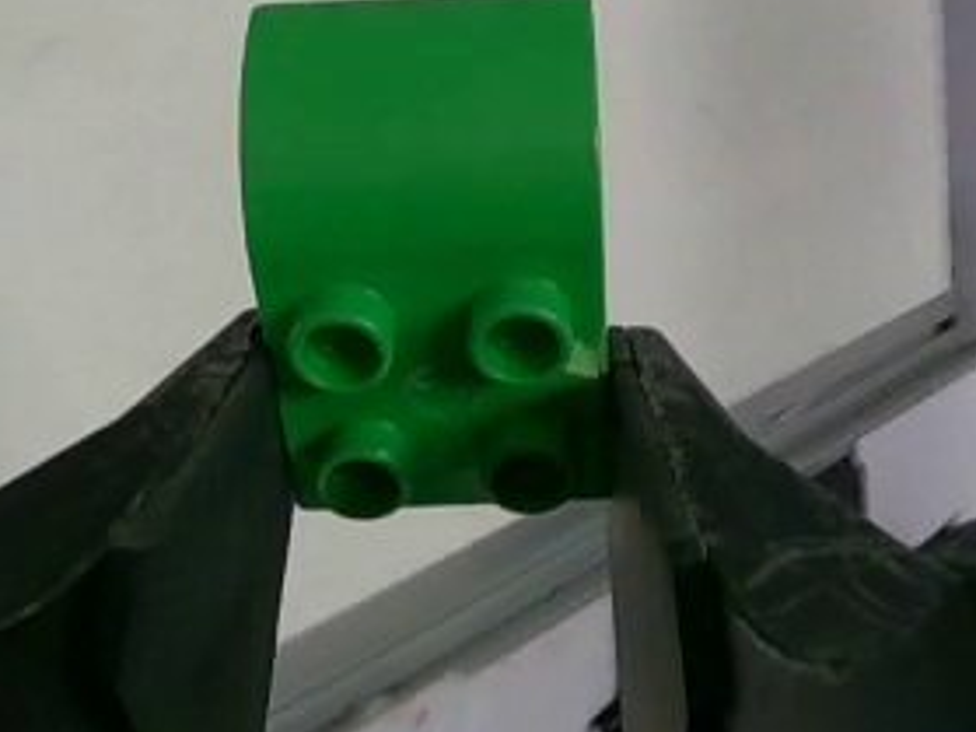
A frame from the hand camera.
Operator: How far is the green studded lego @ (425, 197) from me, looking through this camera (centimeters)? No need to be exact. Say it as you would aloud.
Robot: twelve centimetres
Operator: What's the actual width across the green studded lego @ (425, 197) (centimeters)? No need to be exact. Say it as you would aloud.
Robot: three centimetres
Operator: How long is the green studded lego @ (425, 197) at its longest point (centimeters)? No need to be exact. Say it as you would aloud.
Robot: five centimetres
